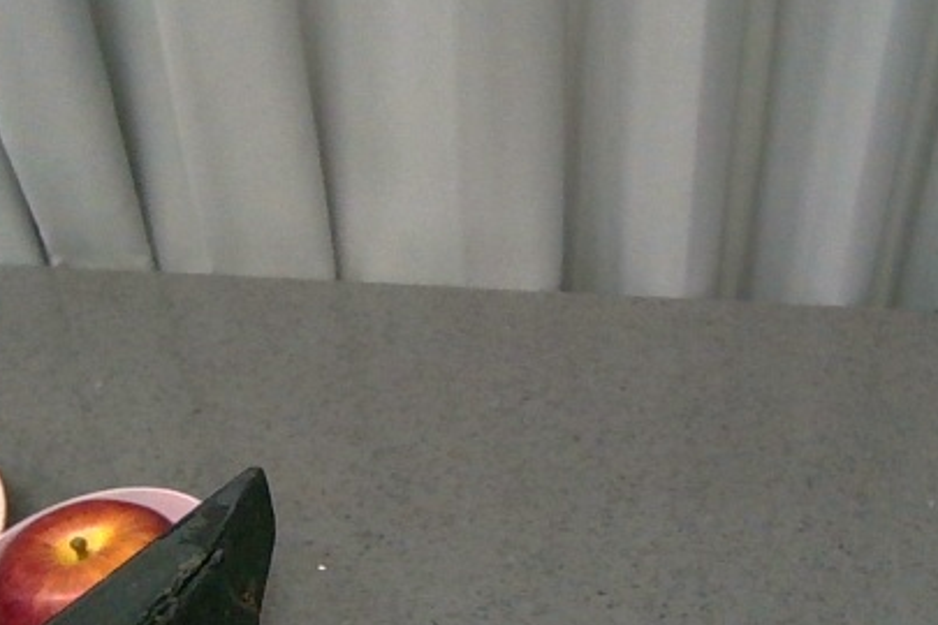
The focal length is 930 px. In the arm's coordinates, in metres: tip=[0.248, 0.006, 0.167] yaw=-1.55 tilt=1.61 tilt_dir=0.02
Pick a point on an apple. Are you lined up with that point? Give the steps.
Apple: pixel (56, 556)
Where the gripper would land if lowered straight down: below the image
Gap right in the image ≈ -0.219 m
Gap up in the image ≈ 0.203 m
Image right, in the arm's axes = (cos(yaw), sin(yaw)) = (cos(-1.55), sin(-1.55)) = (0.021, -1.000)
Image up, in the arm's axes = (-sin(yaw), cos(yaw)) = (1.000, 0.021)
Move = gap right · image right + gap up · image up = -0.219 · (0.021, -1.000) + 0.203 · (1.000, 0.021) = (0.198, 0.223) m
Goal = tip + move = (0.248, 0.006) + (0.198, 0.223) = (0.446, 0.229) m
Distance to move = √(0.198² + 0.223²) = 0.298 m
Lined up (within 0.02 m)? 0.298 ≥ 0.02, so no
